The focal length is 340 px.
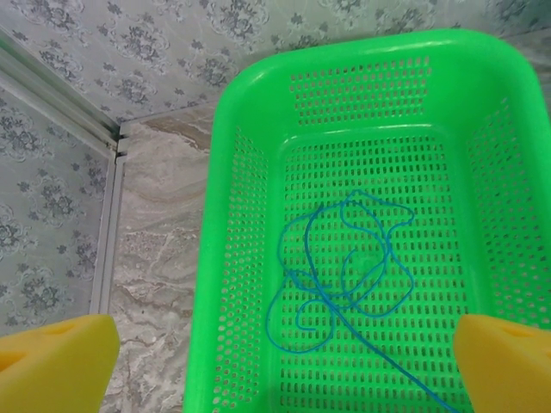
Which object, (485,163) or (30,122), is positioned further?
(30,122)

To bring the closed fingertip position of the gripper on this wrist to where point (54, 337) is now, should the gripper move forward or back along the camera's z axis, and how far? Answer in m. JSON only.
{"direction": "back", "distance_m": 0.018}

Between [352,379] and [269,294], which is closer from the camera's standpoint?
[352,379]

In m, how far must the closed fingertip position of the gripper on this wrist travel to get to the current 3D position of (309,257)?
0.233

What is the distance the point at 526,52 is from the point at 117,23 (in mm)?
442

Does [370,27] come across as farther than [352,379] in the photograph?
Yes

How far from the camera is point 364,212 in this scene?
0.345m

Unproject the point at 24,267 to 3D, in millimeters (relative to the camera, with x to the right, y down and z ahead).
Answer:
(-280, 66, 366)

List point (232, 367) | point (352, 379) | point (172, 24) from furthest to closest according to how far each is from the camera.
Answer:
point (172, 24)
point (352, 379)
point (232, 367)

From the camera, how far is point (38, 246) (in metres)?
0.386

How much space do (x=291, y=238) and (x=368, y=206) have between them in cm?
8.6

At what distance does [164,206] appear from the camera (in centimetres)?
41.3

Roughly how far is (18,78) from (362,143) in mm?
391

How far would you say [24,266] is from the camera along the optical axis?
0.366 m

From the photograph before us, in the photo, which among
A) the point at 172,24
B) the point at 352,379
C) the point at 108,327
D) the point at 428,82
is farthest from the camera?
the point at 172,24

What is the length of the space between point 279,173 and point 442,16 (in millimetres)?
248

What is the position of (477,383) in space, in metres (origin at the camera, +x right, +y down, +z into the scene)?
(0.049, 0.044, 0.083)

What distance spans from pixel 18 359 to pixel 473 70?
35.1 cm

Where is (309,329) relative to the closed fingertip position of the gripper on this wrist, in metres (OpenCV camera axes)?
(0.026, 0.078, 0.220)

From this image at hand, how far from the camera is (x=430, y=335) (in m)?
0.297

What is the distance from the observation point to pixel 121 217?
42.4 centimetres

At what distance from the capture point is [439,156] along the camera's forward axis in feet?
1.136

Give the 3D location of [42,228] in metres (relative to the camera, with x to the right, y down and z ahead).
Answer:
(-0.280, 0.025, 0.394)

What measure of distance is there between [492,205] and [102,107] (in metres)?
0.489

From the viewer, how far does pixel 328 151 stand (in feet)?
1.237

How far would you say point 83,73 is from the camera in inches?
16.13

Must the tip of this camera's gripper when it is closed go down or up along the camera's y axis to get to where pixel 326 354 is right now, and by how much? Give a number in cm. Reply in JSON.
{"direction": "down", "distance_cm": 10.0}
